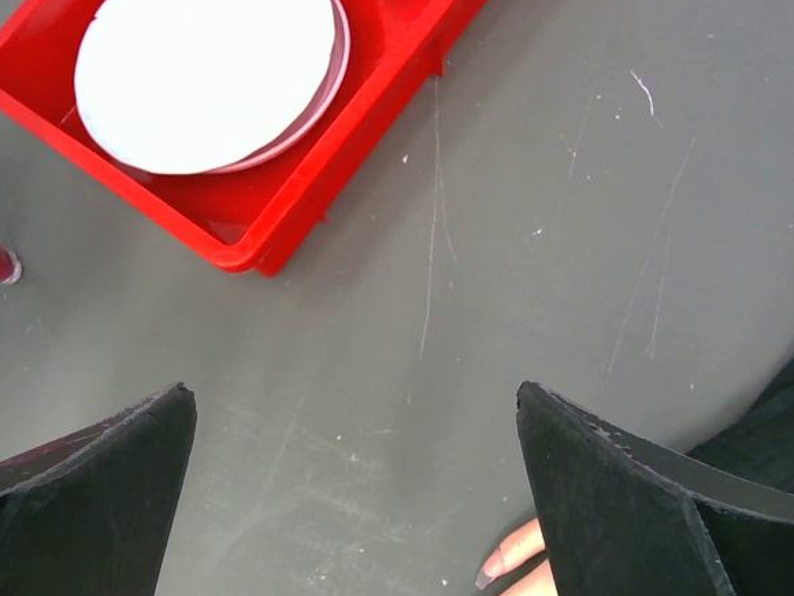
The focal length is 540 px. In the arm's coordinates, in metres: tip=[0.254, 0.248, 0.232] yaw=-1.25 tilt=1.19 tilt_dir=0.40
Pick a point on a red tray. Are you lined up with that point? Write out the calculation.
Red tray: pixel (30, 62)
Spot straight below the gripper: (419, 449)
Offset right in the picture ≈ -0.293 m
Offset up in the picture ≈ 0.294 m
Picture right, in the arm's axes = (cos(yaw), sin(yaw)) = (cos(-1.25), sin(-1.25)) = (0.315, -0.949)
Picture up, in the arm's axes = (-sin(yaw), cos(yaw)) = (0.949, 0.315)
Move = offset right * picture right + offset up * picture up = -0.293 * (0.315, -0.949) + 0.294 * (0.949, 0.315) = (0.187, 0.371) m
Goal = tip + move = (0.254, 0.248) + (0.187, 0.371) = (0.441, 0.619) m
Length of the move = sqrt(0.187^2 + 0.371^2) = 0.415 m
Lined up (within 0.02 m)? 0.415 >= 0.02, so no
